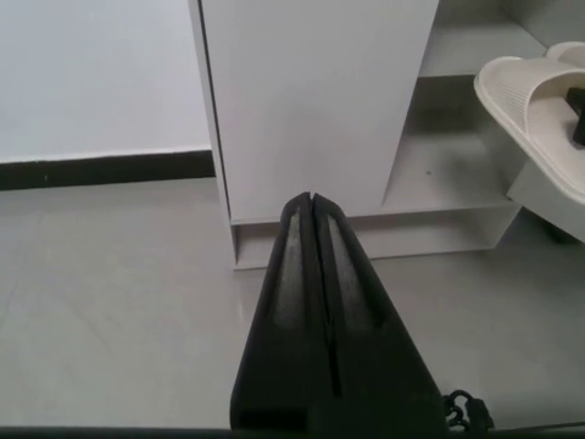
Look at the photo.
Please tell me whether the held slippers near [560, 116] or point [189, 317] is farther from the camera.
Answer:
Point [189, 317].
